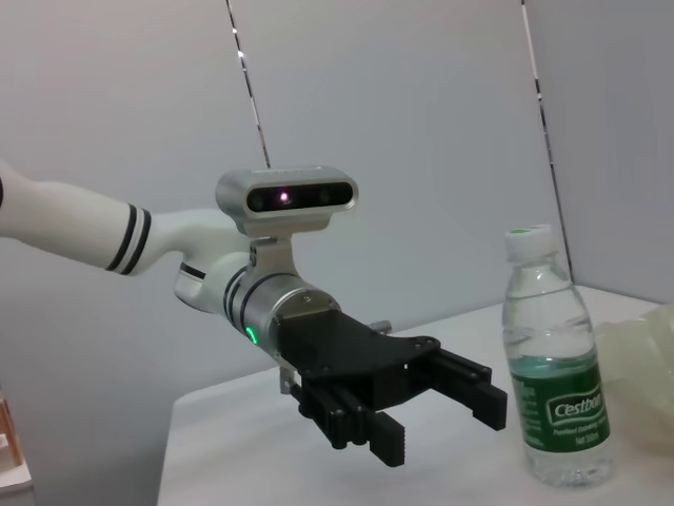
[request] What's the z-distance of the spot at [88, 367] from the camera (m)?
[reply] 0.828 metres
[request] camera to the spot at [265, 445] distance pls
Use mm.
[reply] 623 millimetres
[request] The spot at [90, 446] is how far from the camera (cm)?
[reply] 83.9 centimetres
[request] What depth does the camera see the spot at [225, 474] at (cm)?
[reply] 57.7 centimetres
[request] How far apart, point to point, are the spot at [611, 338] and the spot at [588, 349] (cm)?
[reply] 15.3 centimetres
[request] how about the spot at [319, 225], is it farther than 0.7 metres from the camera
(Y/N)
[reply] N
